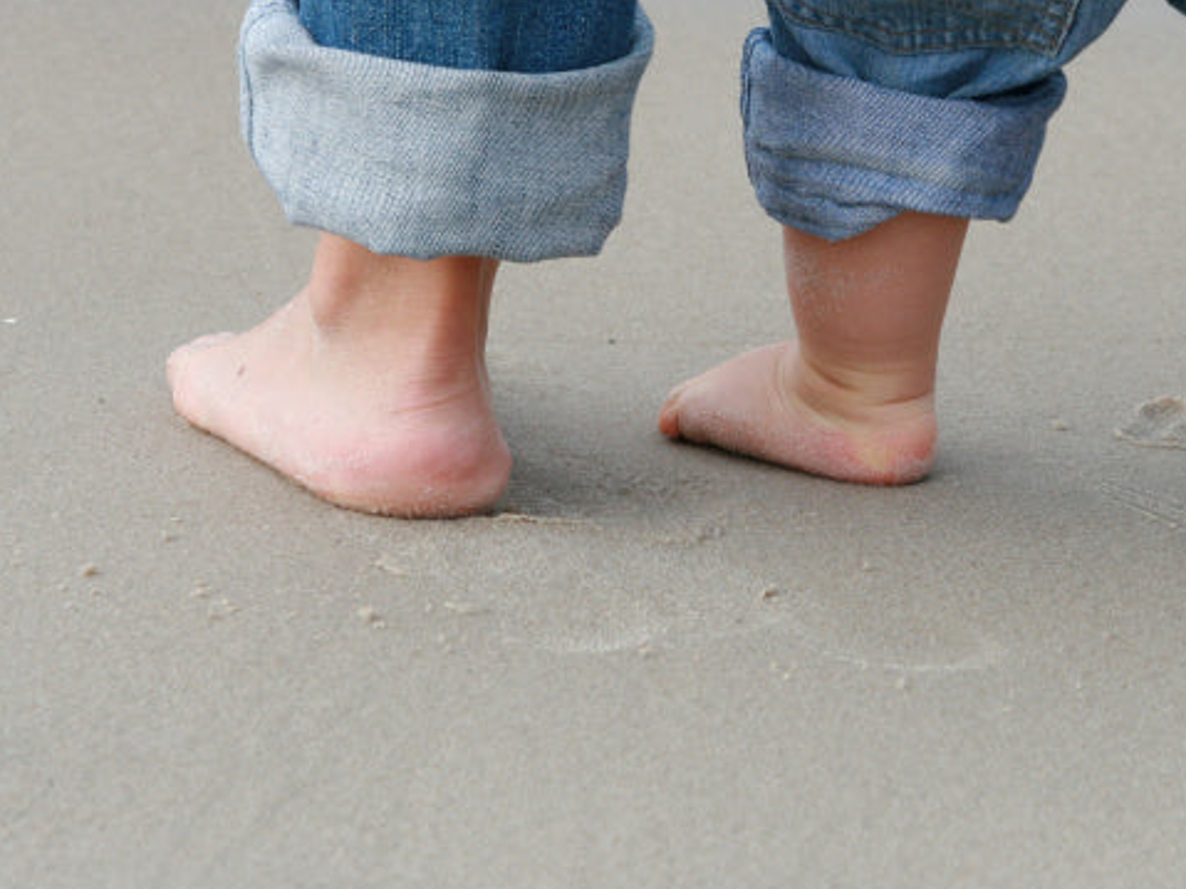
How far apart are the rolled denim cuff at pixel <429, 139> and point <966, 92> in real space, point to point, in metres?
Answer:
around 0.25 m
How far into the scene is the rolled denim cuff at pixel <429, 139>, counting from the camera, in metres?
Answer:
around 1.60 m
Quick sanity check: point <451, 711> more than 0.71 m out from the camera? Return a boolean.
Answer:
true
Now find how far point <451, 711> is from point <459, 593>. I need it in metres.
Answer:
around 0.11 m
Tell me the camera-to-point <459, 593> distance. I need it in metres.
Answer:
around 1.59 m
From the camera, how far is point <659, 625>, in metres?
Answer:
around 1.57 m
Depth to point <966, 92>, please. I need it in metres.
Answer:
around 1.70 m
